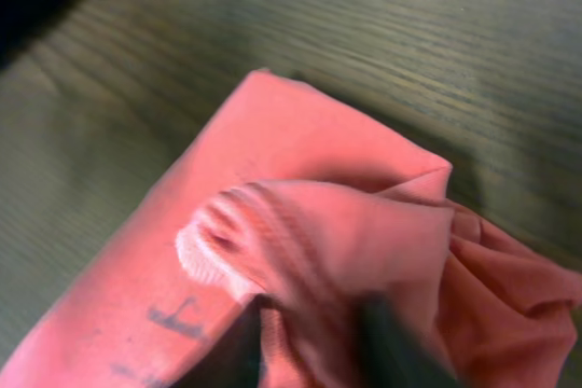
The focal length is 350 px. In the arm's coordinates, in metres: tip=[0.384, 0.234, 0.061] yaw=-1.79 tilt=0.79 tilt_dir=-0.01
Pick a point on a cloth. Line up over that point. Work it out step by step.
Cloth: at (299, 211)
Where the gripper would land: (313, 320)
Gap right in the picture ≈ -0.004 m
Gap up in the picture ≈ 0.030 m
Picture right, in the arm's axes = (cos(yaw), sin(yaw)) = (cos(-1.79), sin(-1.79)) = (-0.217, -0.976)
Picture up, in the arm's axes = (-sin(yaw), cos(yaw)) = (0.976, -0.217)
Move = gap right × picture right + gap up × picture up = -0.004 × (-0.217, -0.976) + 0.030 × (0.976, -0.217) = (0.030, -0.003) m
Target = tip + move = (0.384, 0.234) + (0.030, -0.003) = (0.414, 0.231) m
Length of the move = √(0.030² + (-0.003)²) = 0.030 m
Lined up to begin with (within 0.02 m)? 0.030 ≥ 0.02, so no
